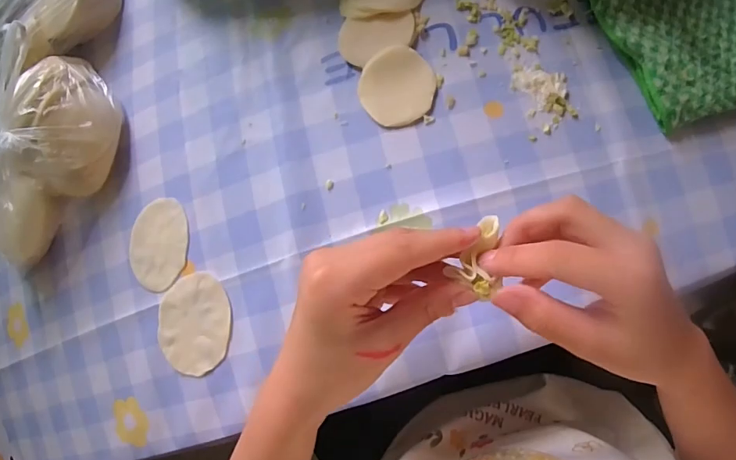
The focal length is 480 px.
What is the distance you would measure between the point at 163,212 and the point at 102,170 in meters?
0.065

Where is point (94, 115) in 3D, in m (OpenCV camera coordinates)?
(-0.202, -0.085, 0.300)

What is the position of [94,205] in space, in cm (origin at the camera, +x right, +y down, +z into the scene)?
(-20.9, -2.3, 32.0)

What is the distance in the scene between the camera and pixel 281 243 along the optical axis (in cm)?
28.5

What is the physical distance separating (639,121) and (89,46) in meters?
0.438

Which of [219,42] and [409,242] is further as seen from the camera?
[219,42]

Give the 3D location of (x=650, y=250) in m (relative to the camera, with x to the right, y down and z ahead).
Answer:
(0.112, 0.007, 0.168)

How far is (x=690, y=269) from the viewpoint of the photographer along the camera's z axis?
0.782 ft

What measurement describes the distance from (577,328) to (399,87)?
7.12 inches

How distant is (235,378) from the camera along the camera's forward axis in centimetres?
28.1

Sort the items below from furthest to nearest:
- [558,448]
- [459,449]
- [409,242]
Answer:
[459,449] > [558,448] > [409,242]

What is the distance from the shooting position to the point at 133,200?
0.312m

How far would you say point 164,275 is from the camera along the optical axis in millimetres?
299

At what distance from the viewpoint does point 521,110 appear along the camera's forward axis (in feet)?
0.893

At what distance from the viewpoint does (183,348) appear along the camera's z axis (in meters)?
0.289

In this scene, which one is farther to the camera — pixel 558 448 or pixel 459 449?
pixel 459 449

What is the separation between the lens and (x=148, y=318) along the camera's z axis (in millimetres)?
298

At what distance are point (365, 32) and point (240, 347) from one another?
8.23 inches

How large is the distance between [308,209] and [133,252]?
13.3 centimetres

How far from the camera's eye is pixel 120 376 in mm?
298

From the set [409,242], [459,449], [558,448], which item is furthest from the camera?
[459,449]

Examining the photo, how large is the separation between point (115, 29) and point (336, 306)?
0.339 meters

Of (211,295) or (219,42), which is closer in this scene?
(211,295)
